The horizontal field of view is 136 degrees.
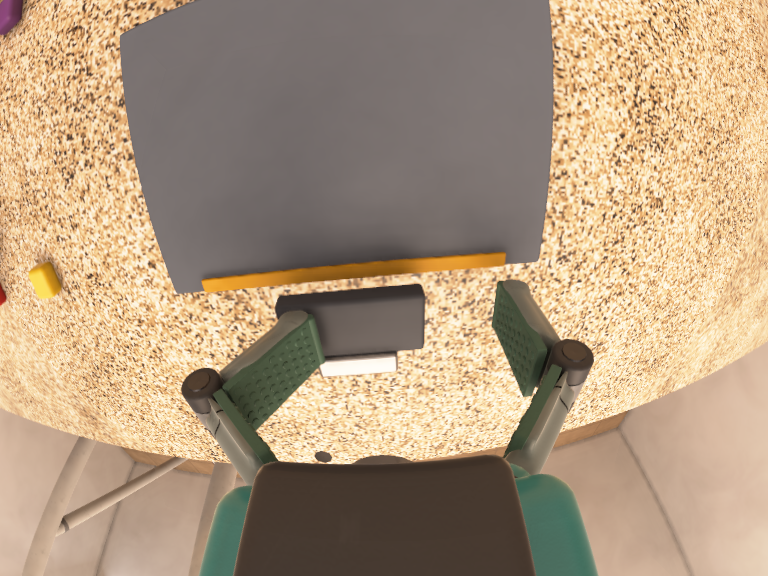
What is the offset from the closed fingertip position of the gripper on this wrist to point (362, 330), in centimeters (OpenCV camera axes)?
(-1.2, 0.6, -0.6)

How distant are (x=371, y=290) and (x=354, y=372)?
40 millimetres

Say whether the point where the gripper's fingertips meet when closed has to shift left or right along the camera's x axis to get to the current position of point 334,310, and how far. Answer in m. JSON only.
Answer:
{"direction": "left", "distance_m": 0.022}

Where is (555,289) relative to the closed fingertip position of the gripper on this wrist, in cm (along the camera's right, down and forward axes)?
(12.4, -1.0, 7.9)

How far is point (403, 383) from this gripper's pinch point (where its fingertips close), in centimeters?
13.5

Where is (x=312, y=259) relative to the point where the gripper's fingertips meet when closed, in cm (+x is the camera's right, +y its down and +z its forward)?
(-3.3, -2.3, -0.1)

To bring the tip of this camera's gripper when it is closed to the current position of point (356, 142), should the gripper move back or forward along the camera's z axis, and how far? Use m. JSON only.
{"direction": "back", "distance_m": 0.025}

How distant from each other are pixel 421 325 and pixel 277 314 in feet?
0.191

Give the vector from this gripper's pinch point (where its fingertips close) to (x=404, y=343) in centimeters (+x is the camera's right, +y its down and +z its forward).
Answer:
(0.6, 1.3, 0.0)

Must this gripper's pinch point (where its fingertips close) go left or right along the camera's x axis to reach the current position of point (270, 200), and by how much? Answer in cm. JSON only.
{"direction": "left", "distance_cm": 4.8}

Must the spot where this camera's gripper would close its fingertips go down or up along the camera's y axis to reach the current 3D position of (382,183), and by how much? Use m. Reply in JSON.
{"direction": "up", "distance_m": 0.051}

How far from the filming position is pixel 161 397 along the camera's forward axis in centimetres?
25.4

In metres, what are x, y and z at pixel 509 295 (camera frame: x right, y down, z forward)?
(0.049, 0.003, 0.120)

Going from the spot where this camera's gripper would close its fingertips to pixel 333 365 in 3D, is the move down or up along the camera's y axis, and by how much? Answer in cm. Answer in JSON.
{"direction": "down", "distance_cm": 2.3}

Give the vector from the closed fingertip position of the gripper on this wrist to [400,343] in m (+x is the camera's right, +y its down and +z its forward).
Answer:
(0.004, 0.012, 0.000)

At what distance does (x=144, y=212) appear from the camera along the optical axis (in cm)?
16.5

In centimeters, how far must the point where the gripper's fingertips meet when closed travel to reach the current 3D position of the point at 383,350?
1.6

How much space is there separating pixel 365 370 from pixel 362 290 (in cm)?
3.8

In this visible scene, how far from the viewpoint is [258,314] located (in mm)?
210

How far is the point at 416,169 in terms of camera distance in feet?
0.386
